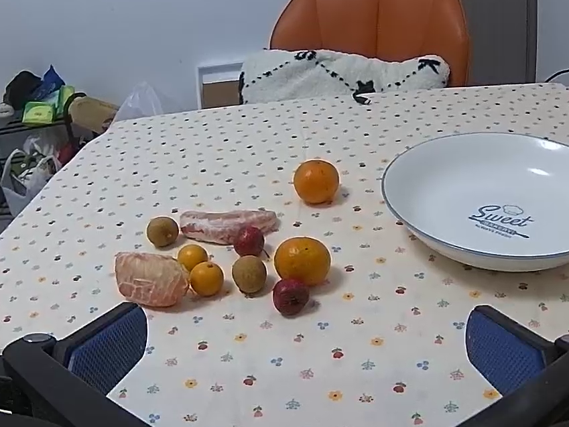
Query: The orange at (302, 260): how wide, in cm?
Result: Approximately 3.9 cm
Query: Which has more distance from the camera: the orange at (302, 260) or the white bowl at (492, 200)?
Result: The white bowl
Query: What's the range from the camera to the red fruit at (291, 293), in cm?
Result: Approximately 32.5 cm
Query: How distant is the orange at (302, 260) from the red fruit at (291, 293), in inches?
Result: Approximately 1.0 in
